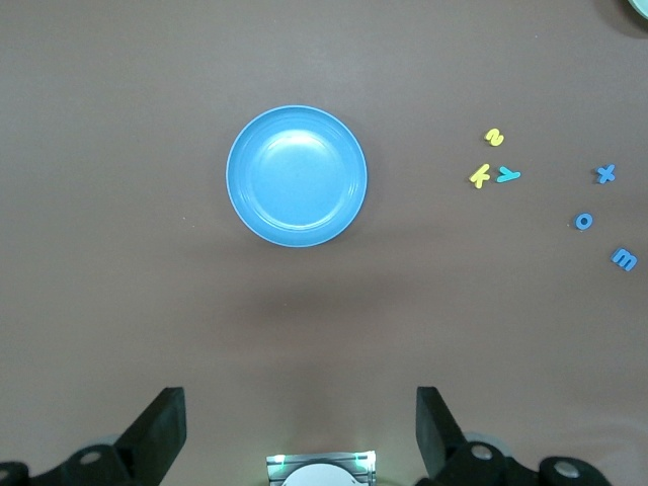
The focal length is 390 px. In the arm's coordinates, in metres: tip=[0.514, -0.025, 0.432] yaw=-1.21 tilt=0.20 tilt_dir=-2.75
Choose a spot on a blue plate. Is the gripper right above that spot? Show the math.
Blue plate: pixel (298, 176)
Where the gripper would land: (317, 207)
Error right in the image: about -0.027 m
Error up in the image: about 0.045 m
Image right, in the arm's axes = (cos(yaw), sin(yaw)) = (cos(-1.21), sin(-1.21)) = (0.353, -0.936)
Image up, in the arm's axes = (-sin(yaw), cos(yaw)) = (0.936, 0.353)
Move = error right * image right + error up * image up = -0.027 * (0.353, -0.936) + 0.045 * (0.936, 0.353) = (0.033, 0.041) m
Target = tip + move = (0.514, -0.025) + (0.033, 0.041) = (0.547, 0.016) m
Length of the move = sqrt(0.033^2 + 0.041^2) = 0.053 m
Lined up (within 0.02 m)? 0.053 >= 0.02, so no
